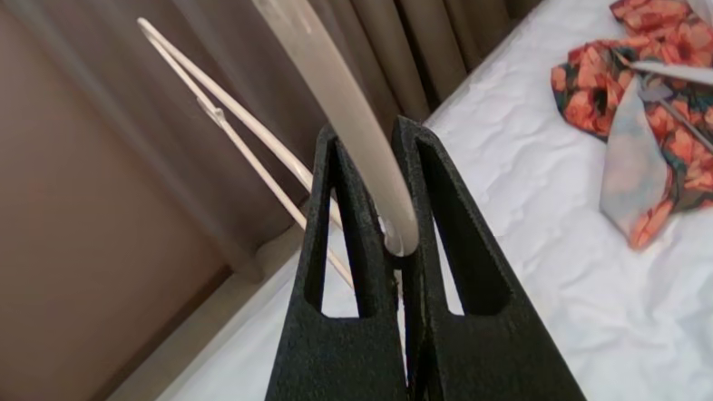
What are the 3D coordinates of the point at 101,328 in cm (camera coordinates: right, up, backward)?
(-76.9, -38.4, -174.4)

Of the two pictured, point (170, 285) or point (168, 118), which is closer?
point (168, 118)

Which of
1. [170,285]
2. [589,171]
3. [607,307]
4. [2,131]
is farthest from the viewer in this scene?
[170,285]

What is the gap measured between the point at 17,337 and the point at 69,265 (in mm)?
231

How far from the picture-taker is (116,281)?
1.727 meters

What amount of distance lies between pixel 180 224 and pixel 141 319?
32.4cm

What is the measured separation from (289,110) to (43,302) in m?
0.901

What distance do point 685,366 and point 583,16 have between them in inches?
26.58

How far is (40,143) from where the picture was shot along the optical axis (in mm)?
1432

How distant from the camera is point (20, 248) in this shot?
4.894ft

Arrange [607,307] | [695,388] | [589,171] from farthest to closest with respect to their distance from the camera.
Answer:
[589,171] → [607,307] → [695,388]

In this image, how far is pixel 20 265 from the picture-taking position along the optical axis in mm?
1508

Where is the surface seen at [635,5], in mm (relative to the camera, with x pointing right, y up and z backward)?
(482, 338, -997)

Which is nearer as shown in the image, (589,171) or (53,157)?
(589,171)

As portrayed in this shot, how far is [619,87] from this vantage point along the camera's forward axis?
909mm

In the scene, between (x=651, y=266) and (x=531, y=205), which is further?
(x=531, y=205)

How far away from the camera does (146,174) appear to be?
1670 mm

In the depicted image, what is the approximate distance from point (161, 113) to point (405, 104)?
0.743m

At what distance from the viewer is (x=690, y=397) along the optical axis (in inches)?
25.66

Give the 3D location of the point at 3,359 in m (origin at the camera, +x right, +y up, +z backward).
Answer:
(-0.960, -0.431, -1.565)

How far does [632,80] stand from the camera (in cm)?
91.5

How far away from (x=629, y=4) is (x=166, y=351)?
161.4cm

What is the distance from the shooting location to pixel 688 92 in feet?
2.828
